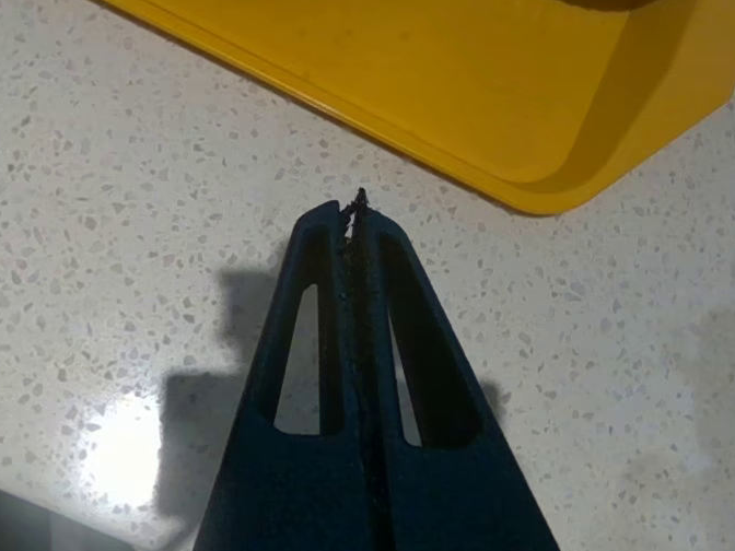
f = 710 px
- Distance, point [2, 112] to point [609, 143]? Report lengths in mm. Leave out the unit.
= 217
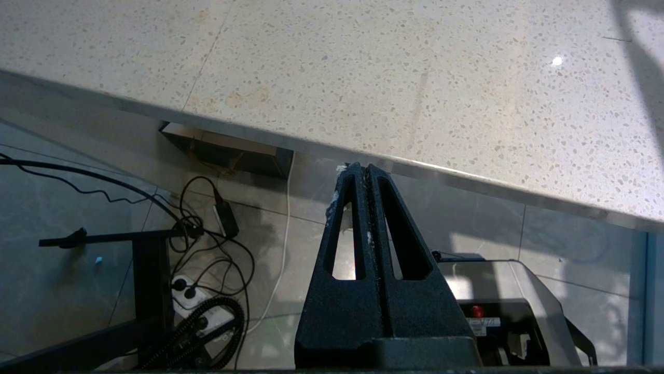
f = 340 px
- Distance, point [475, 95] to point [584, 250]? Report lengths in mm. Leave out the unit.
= 1021
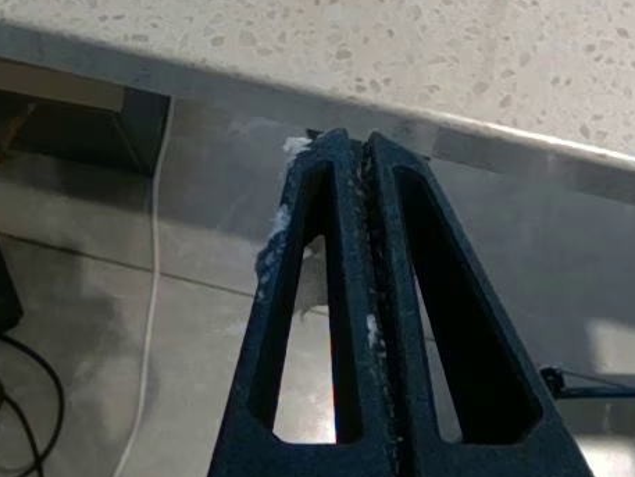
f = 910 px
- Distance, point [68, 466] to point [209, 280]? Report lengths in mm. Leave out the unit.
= 272
